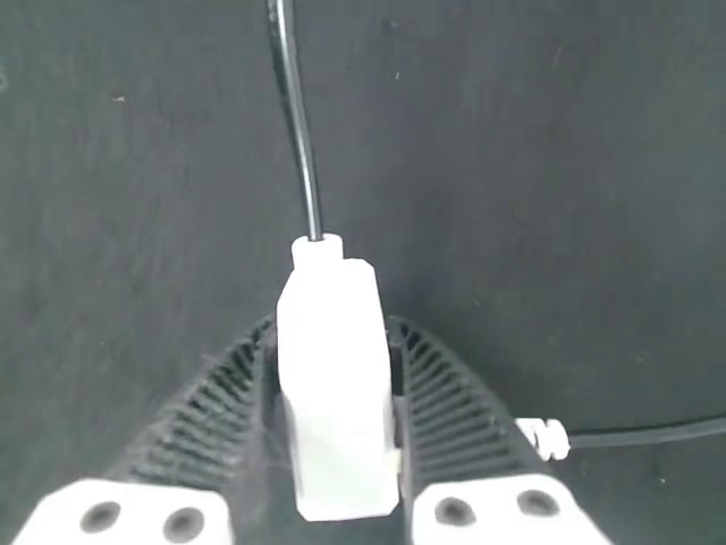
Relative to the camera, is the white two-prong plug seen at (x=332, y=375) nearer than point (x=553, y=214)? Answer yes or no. yes
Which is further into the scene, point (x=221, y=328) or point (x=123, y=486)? point (x=221, y=328)
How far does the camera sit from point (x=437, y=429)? 9.2 cm
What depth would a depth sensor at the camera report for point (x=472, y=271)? 15.0 cm
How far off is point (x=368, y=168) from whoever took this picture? 14.5 cm
